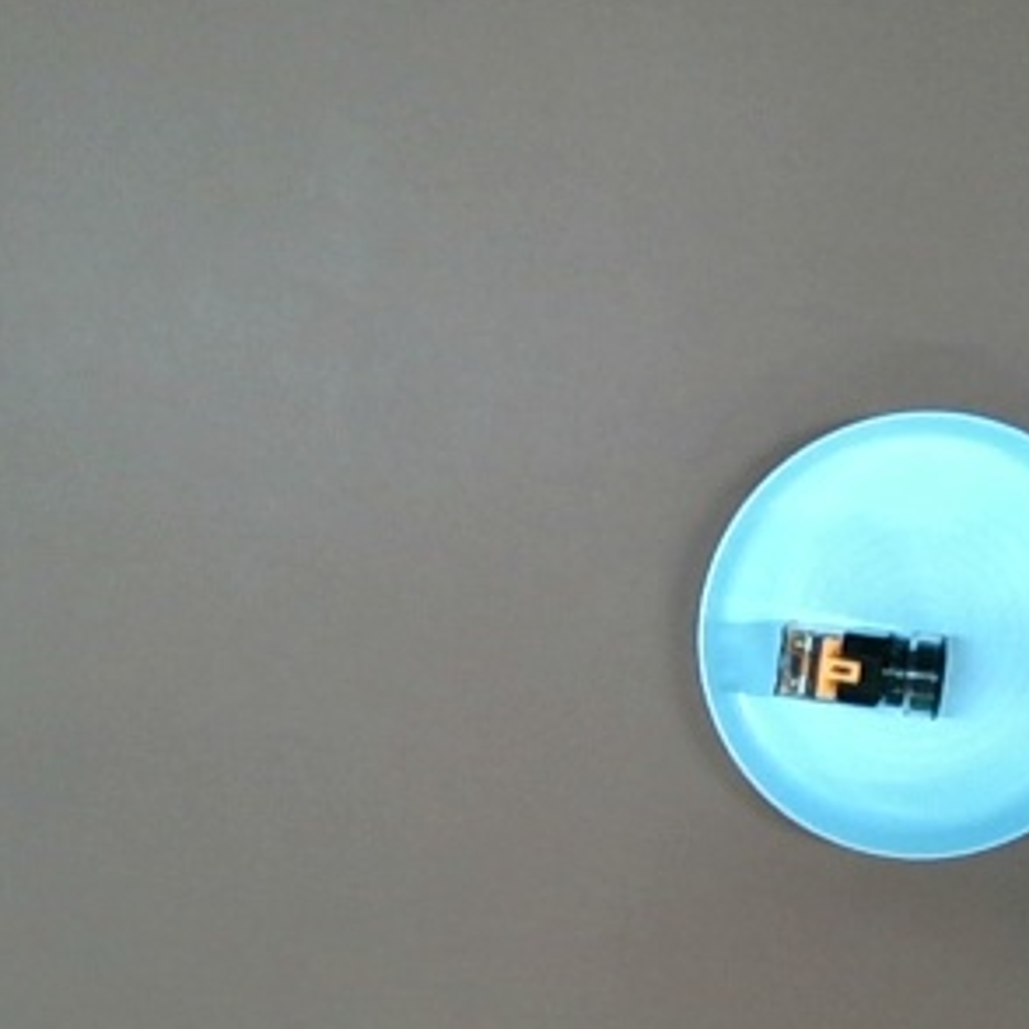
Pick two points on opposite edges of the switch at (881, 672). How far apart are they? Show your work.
Actual size ≈ 6.6 cm
Endpoints: (780, 662), (943, 678)
Size in pixels = √((943 − 780)² + (678 − 662)²) = 164 px
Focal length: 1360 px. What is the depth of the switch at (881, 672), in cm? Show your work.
Depth = focal length × actual size / size in pixels = 1360 × 6.6 / 164 = 54.7 cm
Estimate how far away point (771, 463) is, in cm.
57.2
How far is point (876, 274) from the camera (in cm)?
56.1
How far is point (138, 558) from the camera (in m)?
0.586
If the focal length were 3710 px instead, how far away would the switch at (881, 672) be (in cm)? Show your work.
Depth = focal length × actual size / size in pixels = 3710 × 6.6 / 164 = 149.3 cm
